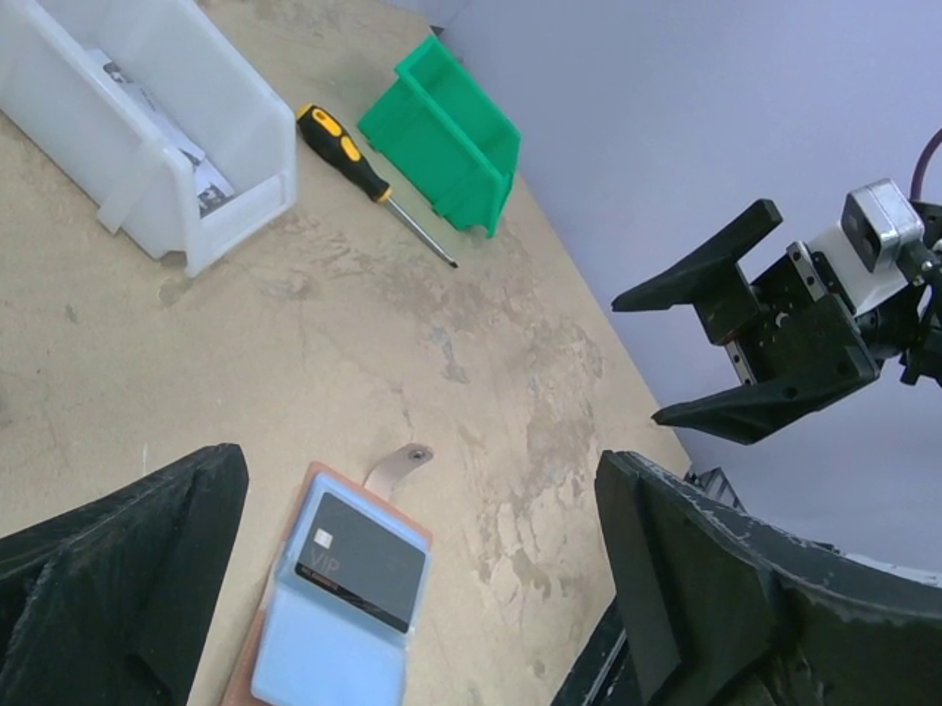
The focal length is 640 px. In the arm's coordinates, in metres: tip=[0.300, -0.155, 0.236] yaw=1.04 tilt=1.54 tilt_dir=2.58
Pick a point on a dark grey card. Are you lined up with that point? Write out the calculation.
Dark grey card: pixel (362, 565)
Where the gripper would land if it went straight down: (99, 654)
Gap right in the image ≈ 0.126 m
Gap up in the image ≈ 0.069 m
Image right, in the arm's axes = (cos(yaw), sin(yaw)) = (cos(1.04), sin(1.04)) = (0.506, 0.862)
Image up, in the arm's axes = (-sin(yaw), cos(yaw)) = (-0.862, 0.506)
Move = gap right · image right + gap up · image up = 0.126 · (0.506, 0.862) + 0.069 · (-0.862, 0.506) = (0.004, 0.144) m
Target = tip + move = (0.300, -0.155) + (0.004, 0.144) = (0.304, -0.011) m
Distance to move = √(0.004² + 0.144²) = 0.144 m
Lined up (within 0.02 m)? 0.144 ≥ 0.02, so no
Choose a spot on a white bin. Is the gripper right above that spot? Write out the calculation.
White bin: pixel (37, 80)
Where the gripper would land if it went straight down: (99, 654)
Gap right in the image ≈ -0.138 m
Gap up in the image ≈ 0.252 m
Image right, in the arm's axes = (cos(yaw), sin(yaw)) = (cos(1.04), sin(1.04)) = (0.506, 0.862)
Image up, in the arm's axes = (-sin(yaw), cos(yaw)) = (-0.862, 0.506)
Move = gap right · image right + gap up · image up = -0.138 · (0.506, 0.862) + 0.252 · (-0.862, 0.506) = (-0.287, 0.009) m
Target = tip + move = (0.300, -0.155) + (-0.287, 0.009) = (0.013, -0.146) m
Distance to move = √((-0.287)² + 0.009²) = 0.287 m
Lined up (within 0.02 m)? 0.287 ≥ 0.02, so no
